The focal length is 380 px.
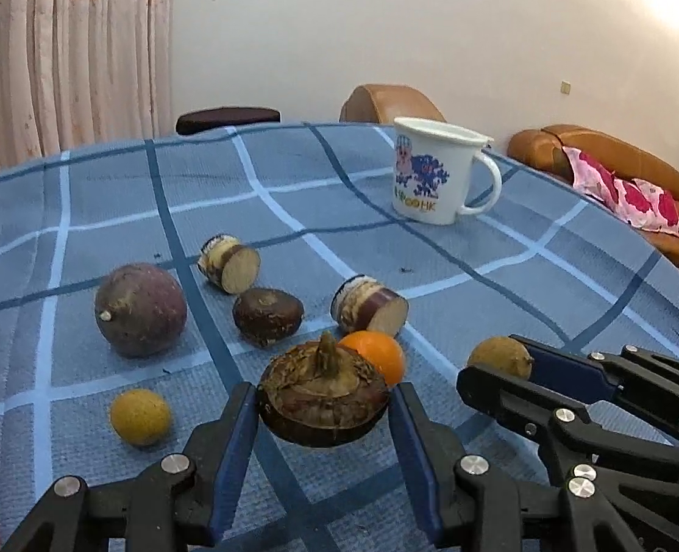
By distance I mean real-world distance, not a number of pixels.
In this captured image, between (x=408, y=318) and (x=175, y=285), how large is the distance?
13.9cm

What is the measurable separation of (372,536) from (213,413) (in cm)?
9.0

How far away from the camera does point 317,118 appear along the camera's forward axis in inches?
94.81

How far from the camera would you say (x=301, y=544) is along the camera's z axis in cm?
11.1

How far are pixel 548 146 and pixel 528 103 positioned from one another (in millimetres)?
447

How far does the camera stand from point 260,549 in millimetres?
107

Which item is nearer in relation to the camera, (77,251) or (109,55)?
(77,251)

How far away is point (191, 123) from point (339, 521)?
2097 millimetres

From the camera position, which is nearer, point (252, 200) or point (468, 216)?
point (252, 200)

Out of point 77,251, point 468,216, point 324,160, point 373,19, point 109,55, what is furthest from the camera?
point 373,19

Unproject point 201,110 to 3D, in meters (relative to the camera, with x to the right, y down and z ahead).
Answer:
(-0.863, -1.069, 2.111)

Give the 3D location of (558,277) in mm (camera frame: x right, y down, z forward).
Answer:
(198, -1, 299)

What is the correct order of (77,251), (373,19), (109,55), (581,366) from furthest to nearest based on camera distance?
1. (373,19)
2. (109,55)
3. (77,251)
4. (581,366)

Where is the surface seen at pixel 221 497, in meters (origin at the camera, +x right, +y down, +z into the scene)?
(-0.025, 0.047, 0.067)

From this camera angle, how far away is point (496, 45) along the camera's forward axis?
2061 mm

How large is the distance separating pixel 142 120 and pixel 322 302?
221.8cm

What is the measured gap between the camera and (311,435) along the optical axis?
101 millimetres

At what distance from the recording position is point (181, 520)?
5.8 centimetres

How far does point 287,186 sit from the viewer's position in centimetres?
40.0

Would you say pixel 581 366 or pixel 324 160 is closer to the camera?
pixel 581 366

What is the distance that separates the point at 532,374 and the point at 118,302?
0.635 ft

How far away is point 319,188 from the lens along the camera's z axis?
0.409 meters

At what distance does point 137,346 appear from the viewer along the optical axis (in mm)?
166
